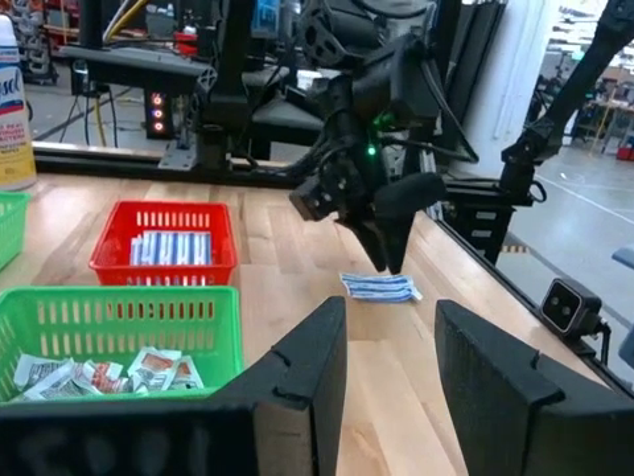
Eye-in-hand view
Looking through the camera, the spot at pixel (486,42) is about 3.04 m away.
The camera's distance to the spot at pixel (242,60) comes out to 0.64 m.
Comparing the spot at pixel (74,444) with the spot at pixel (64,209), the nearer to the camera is the spot at pixel (74,444).
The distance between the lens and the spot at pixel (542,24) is 2.78 m.
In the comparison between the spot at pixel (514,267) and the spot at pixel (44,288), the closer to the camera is the spot at pixel (44,288).
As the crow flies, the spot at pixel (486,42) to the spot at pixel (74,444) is 3.57 m.
